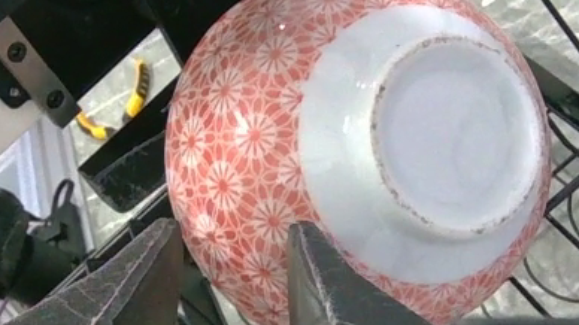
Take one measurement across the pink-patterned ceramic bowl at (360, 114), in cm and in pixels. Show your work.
True size ≈ 9.6 cm
Edge pixels: (166, 163), (547, 137)
Apparent size = √((547 − 166)² + (163 − 137)²) = 382 px
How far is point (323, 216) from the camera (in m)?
0.151
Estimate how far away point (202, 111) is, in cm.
16.3
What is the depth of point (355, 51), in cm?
15.4
